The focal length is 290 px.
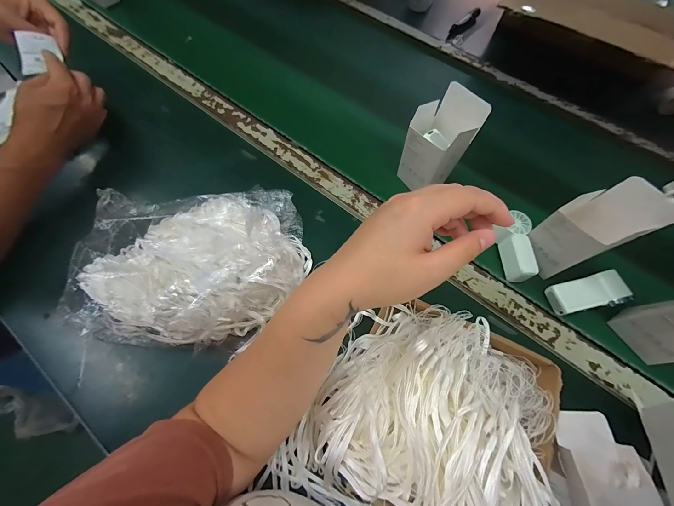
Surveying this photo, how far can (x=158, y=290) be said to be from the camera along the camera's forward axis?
31.7cm

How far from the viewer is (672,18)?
514mm

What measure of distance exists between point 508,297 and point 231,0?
2.855 feet

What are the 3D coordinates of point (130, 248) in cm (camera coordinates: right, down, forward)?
(-27.1, -0.6, 38.1)

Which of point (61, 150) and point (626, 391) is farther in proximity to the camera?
point (61, 150)

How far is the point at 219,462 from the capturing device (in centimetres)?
22.8

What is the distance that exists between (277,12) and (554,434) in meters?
0.912

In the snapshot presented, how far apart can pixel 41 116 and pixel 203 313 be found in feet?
1.136

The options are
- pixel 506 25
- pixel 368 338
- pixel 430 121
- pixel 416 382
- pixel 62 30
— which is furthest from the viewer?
pixel 506 25

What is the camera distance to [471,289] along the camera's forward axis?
0.391 metres

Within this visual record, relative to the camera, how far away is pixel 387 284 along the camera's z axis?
0.180 m

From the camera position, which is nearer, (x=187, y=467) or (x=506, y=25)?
(x=187, y=467)

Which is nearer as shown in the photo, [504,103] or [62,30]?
[62,30]

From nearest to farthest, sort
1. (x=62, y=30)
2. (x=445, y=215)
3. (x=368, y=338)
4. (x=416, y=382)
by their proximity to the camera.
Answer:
(x=445, y=215) < (x=416, y=382) < (x=368, y=338) < (x=62, y=30)

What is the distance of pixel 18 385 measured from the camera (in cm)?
69.2

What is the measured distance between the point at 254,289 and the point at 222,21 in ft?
2.207

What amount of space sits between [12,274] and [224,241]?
31.5 cm

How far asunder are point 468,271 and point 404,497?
26.9 cm

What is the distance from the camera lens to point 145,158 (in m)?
0.524

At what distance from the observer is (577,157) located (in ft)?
2.164

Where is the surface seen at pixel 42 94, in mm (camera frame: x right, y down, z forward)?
(-392, -211, 385)

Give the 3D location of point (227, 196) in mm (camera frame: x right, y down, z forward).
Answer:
(-155, -80, 411)

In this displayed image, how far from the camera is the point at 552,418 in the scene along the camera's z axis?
0.934 ft
